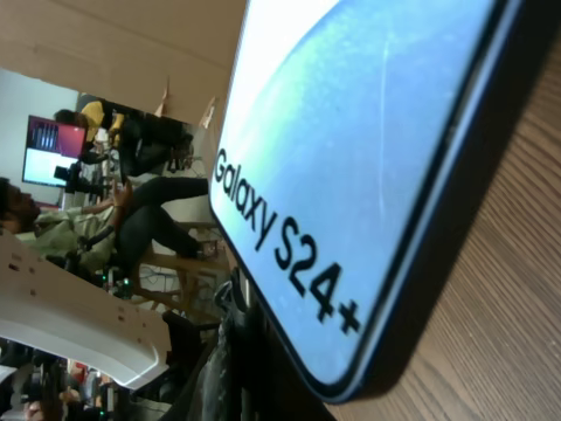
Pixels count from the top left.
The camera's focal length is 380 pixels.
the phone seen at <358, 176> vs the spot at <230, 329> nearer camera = the phone seen at <358, 176>
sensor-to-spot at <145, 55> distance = 75.4 cm
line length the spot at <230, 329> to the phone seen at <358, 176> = 5.3 cm
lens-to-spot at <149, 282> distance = 216.6 cm
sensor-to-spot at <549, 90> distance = 26.0 cm
